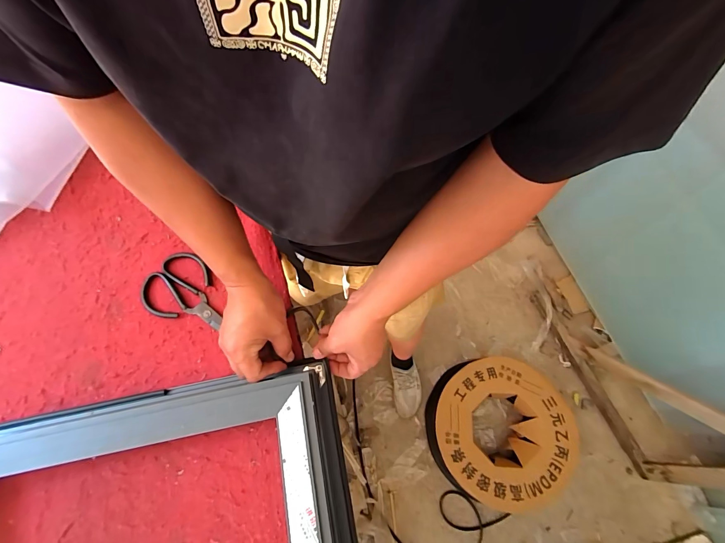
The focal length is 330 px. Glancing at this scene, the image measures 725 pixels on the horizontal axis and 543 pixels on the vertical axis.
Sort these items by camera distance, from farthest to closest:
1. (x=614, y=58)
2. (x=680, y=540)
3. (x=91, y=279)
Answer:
1. (x=680, y=540)
2. (x=91, y=279)
3. (x=614, y=58)

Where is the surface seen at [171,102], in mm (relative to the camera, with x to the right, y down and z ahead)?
(-138, -122, 239)

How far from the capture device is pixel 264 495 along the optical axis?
44.6 cm

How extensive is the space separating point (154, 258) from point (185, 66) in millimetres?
450

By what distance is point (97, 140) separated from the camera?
1.042 ft

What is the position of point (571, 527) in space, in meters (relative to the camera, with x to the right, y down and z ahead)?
(0.699, 0.860, 1.103)

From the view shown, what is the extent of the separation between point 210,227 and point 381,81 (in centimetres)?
29.5

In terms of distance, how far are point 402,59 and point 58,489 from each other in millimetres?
669

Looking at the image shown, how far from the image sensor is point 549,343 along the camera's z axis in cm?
128.8

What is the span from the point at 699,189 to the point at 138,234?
1.387 metres

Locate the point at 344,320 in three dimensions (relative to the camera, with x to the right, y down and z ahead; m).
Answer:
(-0.024, 0.066, 0.442)

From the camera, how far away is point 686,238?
3.374 feet

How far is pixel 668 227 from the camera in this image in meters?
1.053

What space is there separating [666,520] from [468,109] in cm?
161.6

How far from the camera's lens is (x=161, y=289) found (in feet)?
1.815

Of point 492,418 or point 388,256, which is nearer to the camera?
point 388,256

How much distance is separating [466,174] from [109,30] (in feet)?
0.948

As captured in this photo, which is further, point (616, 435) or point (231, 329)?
point (616, 435)

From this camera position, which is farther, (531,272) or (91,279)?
(531,272)

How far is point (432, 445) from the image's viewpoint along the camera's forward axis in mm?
1188

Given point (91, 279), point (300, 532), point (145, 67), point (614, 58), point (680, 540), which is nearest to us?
point (614, 58)

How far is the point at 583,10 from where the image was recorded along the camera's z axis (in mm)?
149

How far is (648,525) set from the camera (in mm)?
1100
